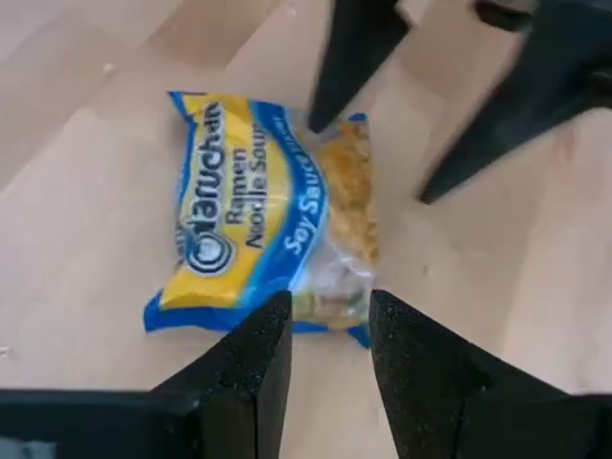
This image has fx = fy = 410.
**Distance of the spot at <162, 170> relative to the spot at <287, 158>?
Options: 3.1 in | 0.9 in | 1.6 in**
3.1 in

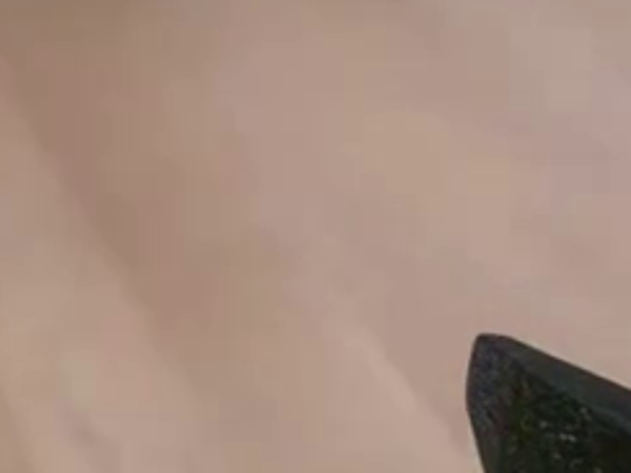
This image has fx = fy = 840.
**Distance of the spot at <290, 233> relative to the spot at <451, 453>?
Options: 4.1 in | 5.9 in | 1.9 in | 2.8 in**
2.8 in

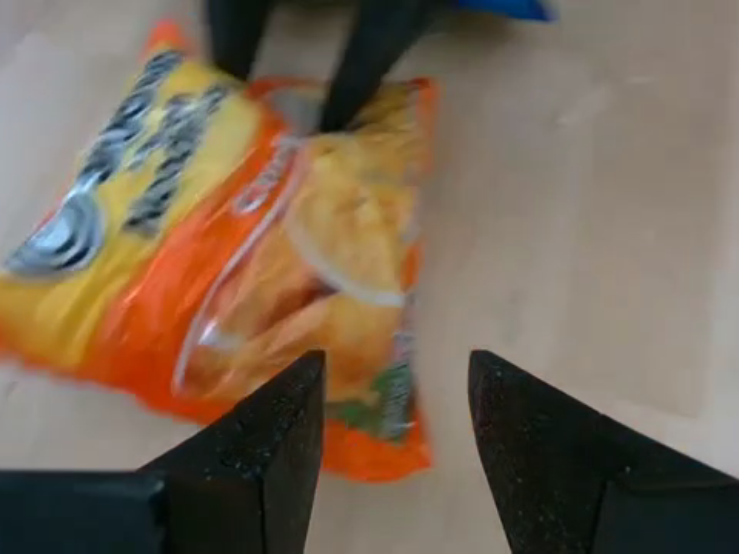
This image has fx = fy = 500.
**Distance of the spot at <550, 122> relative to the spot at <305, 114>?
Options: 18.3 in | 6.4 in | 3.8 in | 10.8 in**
3.8 in

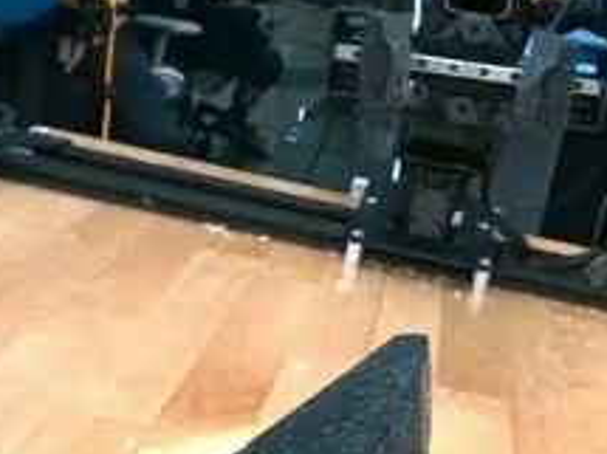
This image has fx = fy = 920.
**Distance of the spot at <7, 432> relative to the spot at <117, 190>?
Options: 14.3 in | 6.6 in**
14.3 in

